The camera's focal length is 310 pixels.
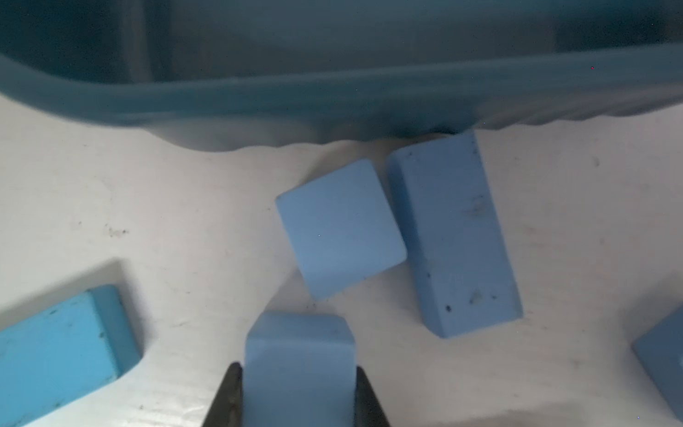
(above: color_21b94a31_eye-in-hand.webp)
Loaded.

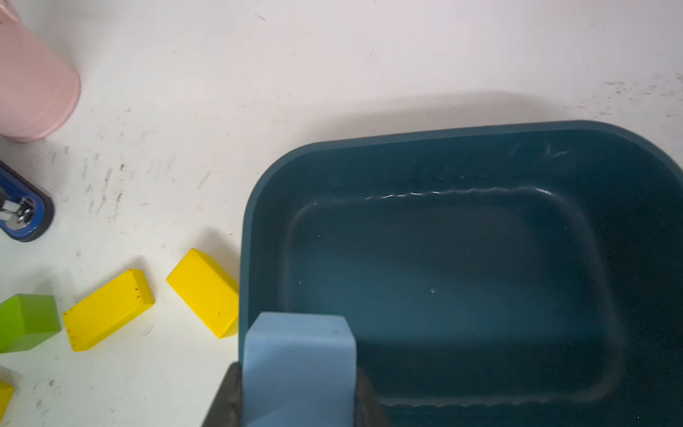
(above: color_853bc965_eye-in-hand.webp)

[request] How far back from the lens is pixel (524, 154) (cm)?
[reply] 22.4 centimetres
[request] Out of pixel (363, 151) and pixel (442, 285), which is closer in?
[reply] pixel (363, 151)
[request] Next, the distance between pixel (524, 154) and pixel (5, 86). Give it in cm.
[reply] 40.2 centimetres
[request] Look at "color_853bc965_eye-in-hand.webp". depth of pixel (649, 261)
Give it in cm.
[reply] 19.4 centimetres
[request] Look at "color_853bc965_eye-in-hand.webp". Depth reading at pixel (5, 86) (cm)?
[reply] 22.0 centimetres
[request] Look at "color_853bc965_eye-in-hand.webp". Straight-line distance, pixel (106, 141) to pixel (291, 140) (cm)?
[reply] 17.8 centimetres
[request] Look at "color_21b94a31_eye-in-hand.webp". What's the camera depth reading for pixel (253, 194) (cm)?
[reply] 11.3 centimetres
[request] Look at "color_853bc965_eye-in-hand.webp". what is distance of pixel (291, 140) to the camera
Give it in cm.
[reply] 26.8 centimetres
